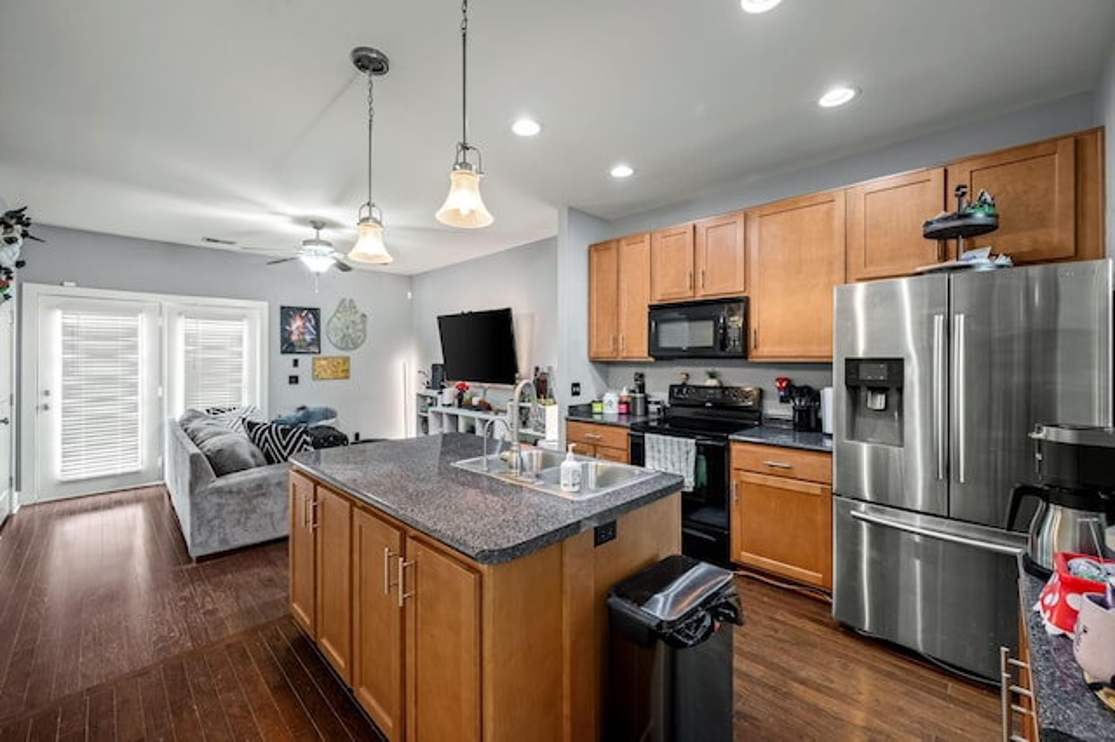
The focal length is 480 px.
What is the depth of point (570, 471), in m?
1.78
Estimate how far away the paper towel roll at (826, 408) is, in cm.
302.1
